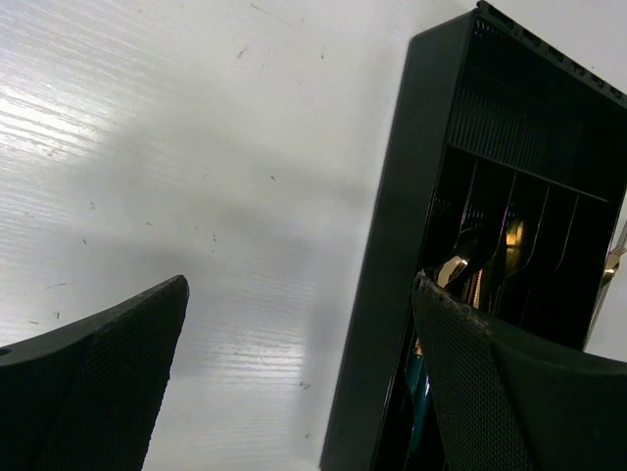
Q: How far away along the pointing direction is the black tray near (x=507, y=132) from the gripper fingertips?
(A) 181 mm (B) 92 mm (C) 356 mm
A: (A)
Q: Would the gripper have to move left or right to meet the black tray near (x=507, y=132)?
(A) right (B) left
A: (A)
